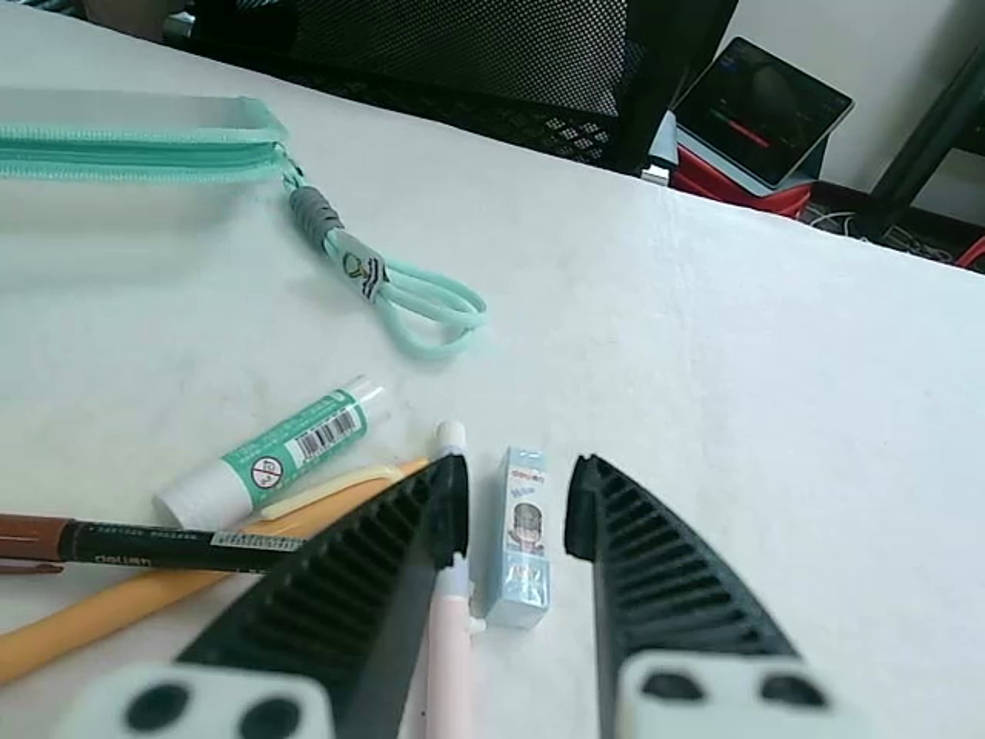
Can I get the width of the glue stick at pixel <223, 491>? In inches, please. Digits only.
0.7
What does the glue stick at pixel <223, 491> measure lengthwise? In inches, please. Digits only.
2.9
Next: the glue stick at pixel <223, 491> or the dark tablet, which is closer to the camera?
glue stick
